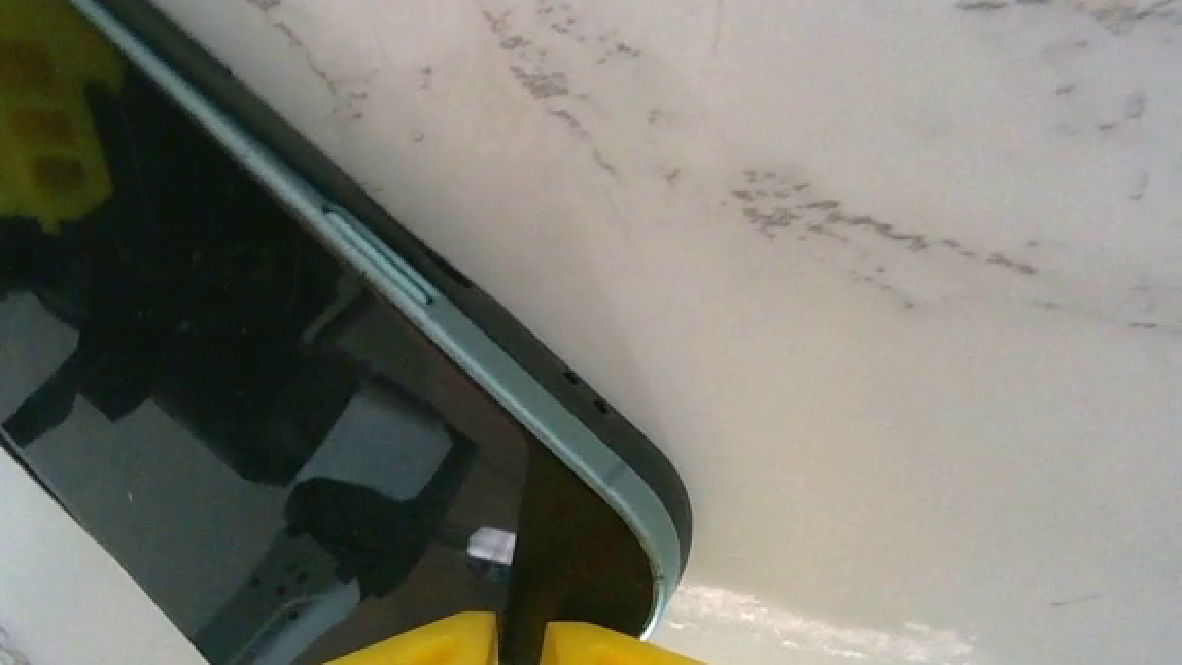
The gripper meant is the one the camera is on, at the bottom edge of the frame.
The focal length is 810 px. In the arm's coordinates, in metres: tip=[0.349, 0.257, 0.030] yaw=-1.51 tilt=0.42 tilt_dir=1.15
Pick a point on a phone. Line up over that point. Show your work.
Phone: at (314, 441)
Where the gripper would land: (556, 615)
Gap right in the image ~ -0.036 m
Gap up in the image ~ 0.018 m
Image right, in the arm's axes = (cos(yaw), sin(yaw)) = (cos(-1.51), sin(-1.51)) = (0.061, -0.998)
Image up, in the arm's axes = (-sin(yaw), cos(yaw)) = (0.998, 0.061)
Move = gap right * image right + gap up * image up = -0.036 * (0.061, -0.998) + 0.018 * (0.998, 0.061) = (0.016, 0.037) m
New position = tip + move = (0.349, 0.257) + (0.016, 0.037) = (0.365, 0.294) m
Length of the move = sqrt(0.016**2 + 0.037**2) = 0.040 m
Lined up to begin with (within 0.02 m)? 0.040 >= 0.02, so no
